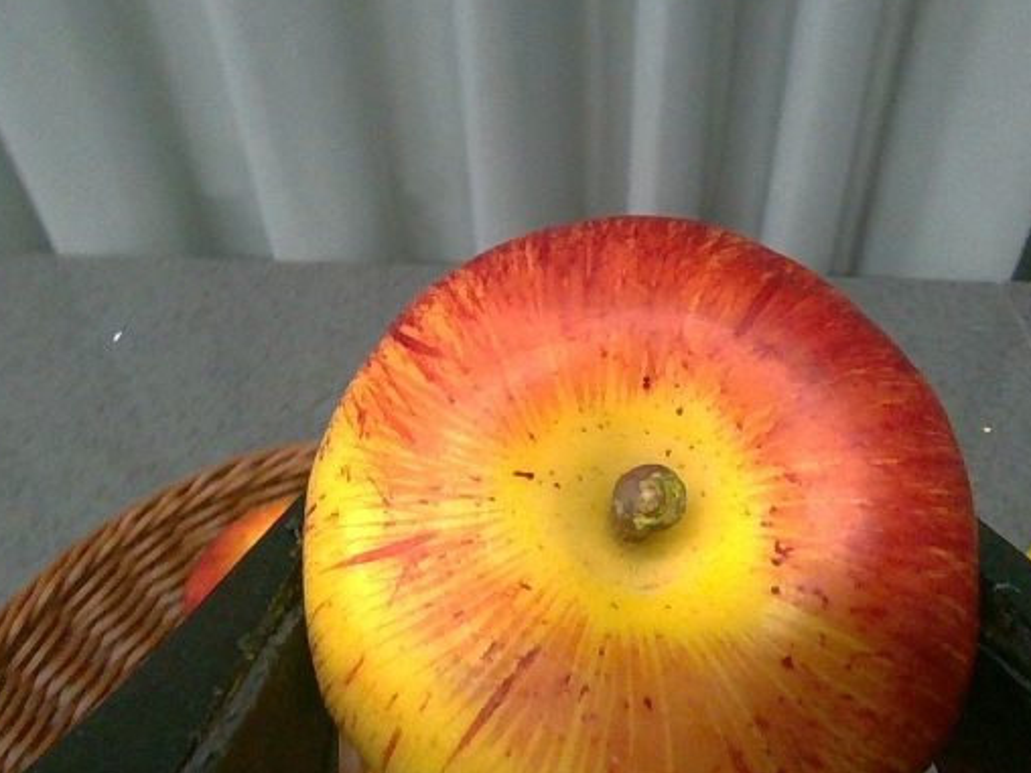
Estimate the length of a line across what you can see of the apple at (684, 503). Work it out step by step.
Actual span ≈ 6.0 cm
Edge pixels: (307, 503), (971, 503)
Span in pixels = 971 - 307 = 664 px
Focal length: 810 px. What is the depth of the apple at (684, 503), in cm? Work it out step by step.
Distance = focal length * actual span / span in pixels = 810 * 6.0 / 664 = 7.3 cm
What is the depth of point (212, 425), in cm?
43.2
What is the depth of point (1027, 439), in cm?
40.8
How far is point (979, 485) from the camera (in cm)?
38.5
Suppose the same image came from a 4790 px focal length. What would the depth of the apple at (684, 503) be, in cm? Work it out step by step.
Distance = focal length * actual span / span in pixels = 4790 * 6.0 / 664 = 43.3 cm
